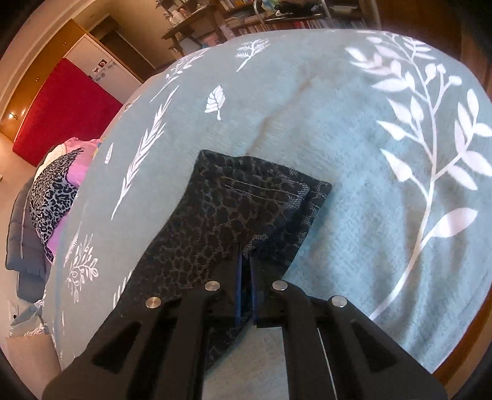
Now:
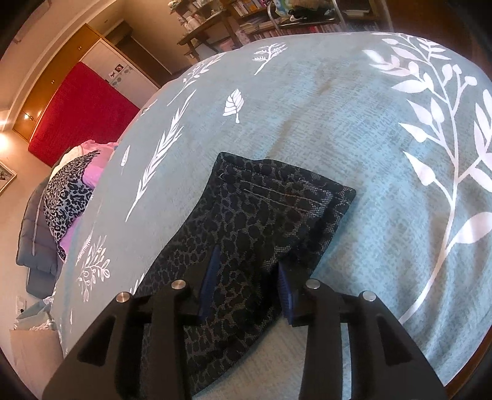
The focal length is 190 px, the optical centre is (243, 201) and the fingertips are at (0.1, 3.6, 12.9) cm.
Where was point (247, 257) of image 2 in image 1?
[231, 250]
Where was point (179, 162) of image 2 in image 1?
[162, 159]
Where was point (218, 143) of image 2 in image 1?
[200, 140]
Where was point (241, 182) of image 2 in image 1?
[222, 179]
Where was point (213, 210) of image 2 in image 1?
[196, 206]
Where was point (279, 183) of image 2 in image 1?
[259, 178]
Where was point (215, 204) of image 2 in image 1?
[198, 200]
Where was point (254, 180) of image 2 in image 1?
[235, 176]
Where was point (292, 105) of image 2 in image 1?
[273, 103]
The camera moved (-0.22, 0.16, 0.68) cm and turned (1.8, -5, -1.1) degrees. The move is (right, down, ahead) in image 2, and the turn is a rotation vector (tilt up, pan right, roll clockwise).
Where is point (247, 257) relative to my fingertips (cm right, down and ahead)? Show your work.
In image 1: (231, 250)
Lens distortion: small
Without the rotation = (231, 250) rotated by (-1.8, 5, 1.1) degrees = (247, 256)
Parallax in y = 256 - 257 = -1 px, too small to triangulate
Estimated depth ≈ 12.7 cm
Right of the camera = (x - centre x) * depth / focal length = (247 - 243) * 12.7 / 190 = 0.3 cm
Down from the camera = (y - centre y) * depth / focal length = (257 - 201) * 12.7 / 190 = 3.7 cm
From the fingertips = (right, down, depth) - fingertips = (0.3, 3.7, 12.7) - (0.1, 3.6, 12.9) = (0.2, 0.1, -0.2) cm
Between the fingers? yes
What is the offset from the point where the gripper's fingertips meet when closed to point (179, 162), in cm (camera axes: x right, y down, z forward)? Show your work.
In image 1: (162, 159)
Lens distortion: small
Without the rotation = (162, 159) rotated by (-1.8, 5, 1.1) degrees = (182, 165)
Parallax in x = 182 - 179 = 3 px, too small to triangulate
Estimated depth ≈ 28.8 cm
Right of the camera ≈ -10.3 cm
Down from the camera ≈ -6.3 cm
From the fingertips = (right, down, depth) - fingertips = (-10.3, -6.3, 28.8) - (0.1, 3.6, 12.9) = (-10.4, -9.9, 15.9) cm
Between the fingers? no
